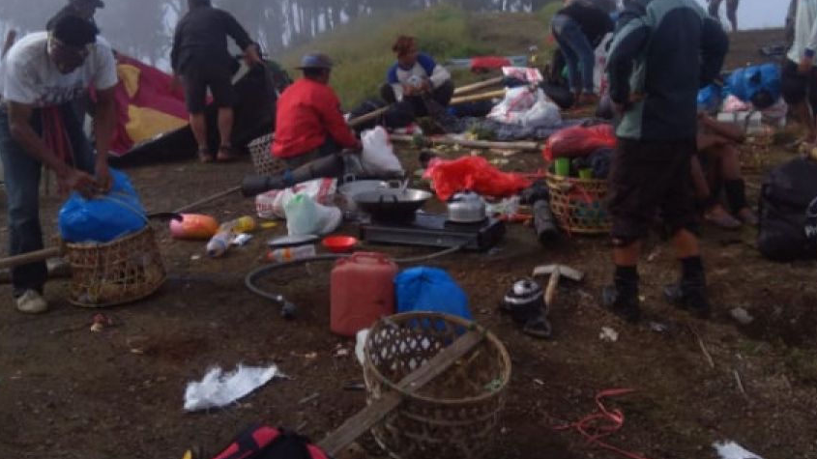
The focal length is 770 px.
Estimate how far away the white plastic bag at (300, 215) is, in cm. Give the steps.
Endpoints: (300, 193), (300, 237)
Physical span ≈ 34.4 cm
Span in the image = 237 - 193 = 44 px
Distance from the camera = focal length · physical span / span in the image = 770 · 34.4 / 44 = 602.0 cm
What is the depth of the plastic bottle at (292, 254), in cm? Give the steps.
Endpoints: (267, 257), (316, 250)
Physical span ≈ 35.3 cm
Span in the image = √((316 - 267)² + (257 - 250)²) = 49 px
Distance from the camera = focal length · physical span / span in the image = 770 · 35.3 / 49 = 554.7 cm
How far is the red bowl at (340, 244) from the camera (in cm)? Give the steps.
Endpoints: (321, 243), (359, 243)
Physical span ≈ 28.2 cm
Span in the image = 359 - 321 = 38 px
Distance from the camera = focal length · physical span / span in the image = 770 · 28.2 / 38 = 571.4 cm
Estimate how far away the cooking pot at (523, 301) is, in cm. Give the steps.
Endpoints: (522, 278), (522, 325)
Physical span ≈ 26.3 cm
Span in the image = 325 - 278 = 47 px
Distance from the camera = focal length · physical span / span in the image = 770 · 26.3 / 47 = 430.9 cm
